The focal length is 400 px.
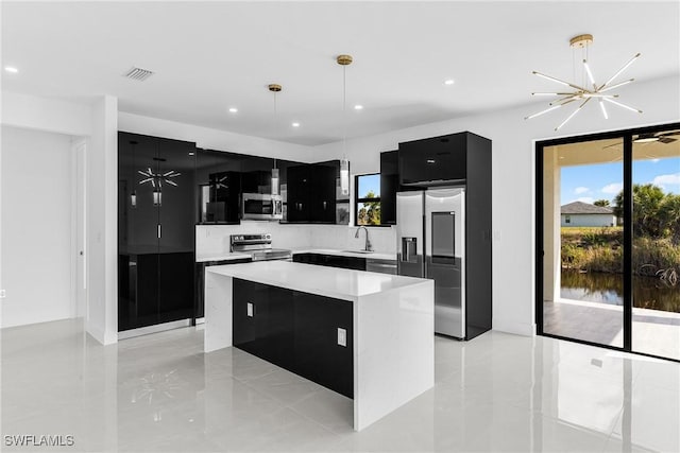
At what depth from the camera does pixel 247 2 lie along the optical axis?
2.51 metres

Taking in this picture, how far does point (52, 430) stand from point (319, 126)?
4542 mm

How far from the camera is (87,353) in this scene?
409 cm

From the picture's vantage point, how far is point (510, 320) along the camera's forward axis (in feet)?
16.0

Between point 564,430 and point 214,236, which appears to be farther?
point 214,236

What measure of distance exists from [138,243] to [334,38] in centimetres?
325

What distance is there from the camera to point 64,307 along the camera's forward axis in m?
5.51

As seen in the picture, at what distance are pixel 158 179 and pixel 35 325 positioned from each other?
2560 mm

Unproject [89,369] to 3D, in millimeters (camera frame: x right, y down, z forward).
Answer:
(-2273, 1303, 3645)

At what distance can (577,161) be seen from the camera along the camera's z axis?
4566 millimetres

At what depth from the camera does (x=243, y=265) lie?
4.27m

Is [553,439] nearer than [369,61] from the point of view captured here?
Yes

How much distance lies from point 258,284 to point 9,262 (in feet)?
11.7

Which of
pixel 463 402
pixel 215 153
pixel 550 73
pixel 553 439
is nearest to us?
pixel 553 439

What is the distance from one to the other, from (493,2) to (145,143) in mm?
3949

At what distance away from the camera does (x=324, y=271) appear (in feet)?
12.7

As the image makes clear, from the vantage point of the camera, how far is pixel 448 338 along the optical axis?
468 cm

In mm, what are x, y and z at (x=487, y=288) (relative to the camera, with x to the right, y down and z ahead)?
(1819, 762, 4961)

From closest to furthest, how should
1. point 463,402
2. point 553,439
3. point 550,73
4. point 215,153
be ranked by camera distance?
1. point 553,439
2. point 463,402
3. point 550,73
4. point 215,153

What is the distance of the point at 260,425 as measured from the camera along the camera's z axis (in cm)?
267

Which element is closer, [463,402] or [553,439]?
[553,439]

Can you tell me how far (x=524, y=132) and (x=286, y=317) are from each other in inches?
138

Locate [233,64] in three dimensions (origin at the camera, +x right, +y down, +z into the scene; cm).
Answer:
(-93, -141, 349)
